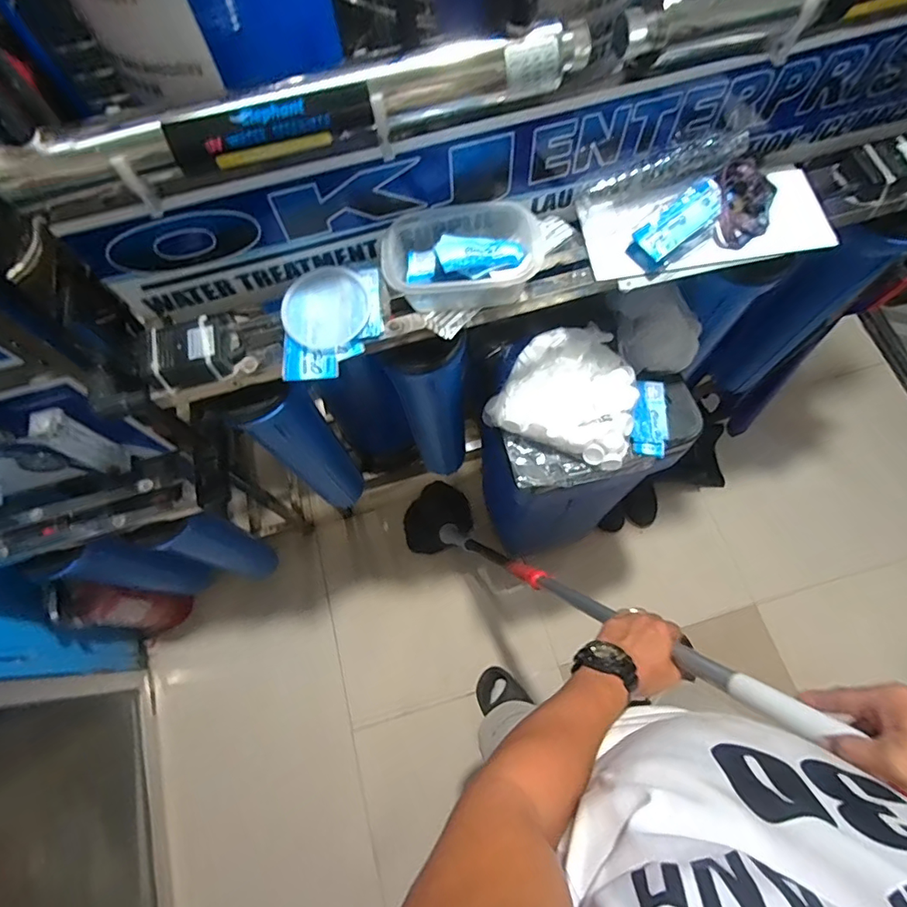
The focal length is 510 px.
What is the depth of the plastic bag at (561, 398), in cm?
79.5
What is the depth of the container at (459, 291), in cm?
60.8
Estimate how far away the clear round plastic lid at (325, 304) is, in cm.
62.3
